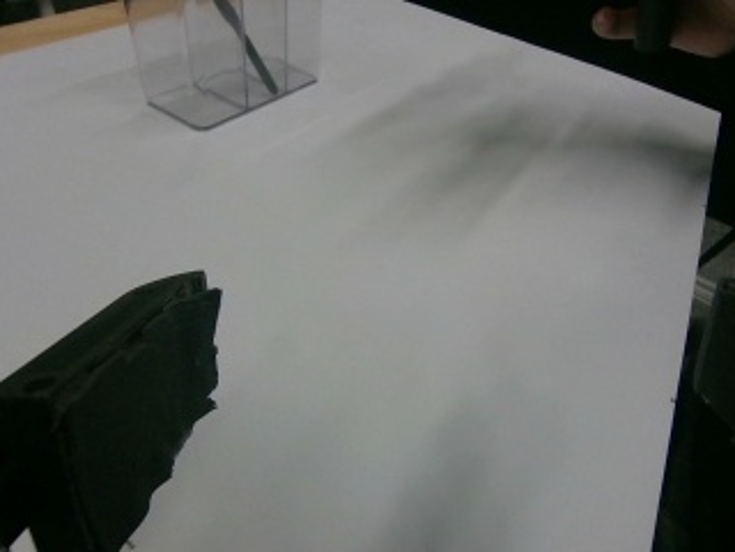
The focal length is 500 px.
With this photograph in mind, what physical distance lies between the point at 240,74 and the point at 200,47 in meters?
0.037

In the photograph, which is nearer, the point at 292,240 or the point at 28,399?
the point at 28,399

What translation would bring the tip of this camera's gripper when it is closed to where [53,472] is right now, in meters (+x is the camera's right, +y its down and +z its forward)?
(-0.055, 0.015, -0.052)

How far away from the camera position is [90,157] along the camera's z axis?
31.8cm

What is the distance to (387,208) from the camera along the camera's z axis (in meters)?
0.311

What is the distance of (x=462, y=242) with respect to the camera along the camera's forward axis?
0.967ft

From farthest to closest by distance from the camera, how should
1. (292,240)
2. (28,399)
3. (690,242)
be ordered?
(690,242), (292,240), (28,399)

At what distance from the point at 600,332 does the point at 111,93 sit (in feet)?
1.206

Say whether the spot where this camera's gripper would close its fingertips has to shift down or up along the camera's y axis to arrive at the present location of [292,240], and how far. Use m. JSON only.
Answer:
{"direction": "up", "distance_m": 0.027}

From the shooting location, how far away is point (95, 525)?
63mm

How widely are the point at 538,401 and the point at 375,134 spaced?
233mm

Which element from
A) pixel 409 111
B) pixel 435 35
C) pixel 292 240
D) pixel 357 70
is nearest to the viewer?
pixel 292 240

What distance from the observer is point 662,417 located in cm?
22.1

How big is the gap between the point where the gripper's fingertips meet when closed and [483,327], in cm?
14.4

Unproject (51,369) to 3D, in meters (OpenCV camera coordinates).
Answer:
(-0.038, 0.011, 0.064)

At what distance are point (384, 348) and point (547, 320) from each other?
9.0cm

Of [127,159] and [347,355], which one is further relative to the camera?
[127,159]

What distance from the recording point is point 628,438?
21.2 centimetres

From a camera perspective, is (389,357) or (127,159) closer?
(389,357)

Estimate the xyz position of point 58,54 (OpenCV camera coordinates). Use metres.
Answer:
(-0.240, -0.173, 0.409)

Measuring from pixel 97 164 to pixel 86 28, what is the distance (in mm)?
265

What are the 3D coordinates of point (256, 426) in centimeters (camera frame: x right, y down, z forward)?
(-4.4, 6.0, 20.3)

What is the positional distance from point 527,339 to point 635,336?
2.46 inches

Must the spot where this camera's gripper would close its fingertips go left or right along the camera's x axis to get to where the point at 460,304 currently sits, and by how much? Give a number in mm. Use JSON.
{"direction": "right", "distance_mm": 30}

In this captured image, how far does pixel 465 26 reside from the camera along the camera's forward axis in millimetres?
559

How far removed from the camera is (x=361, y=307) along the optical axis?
0.825 feet

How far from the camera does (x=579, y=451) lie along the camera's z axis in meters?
0.206
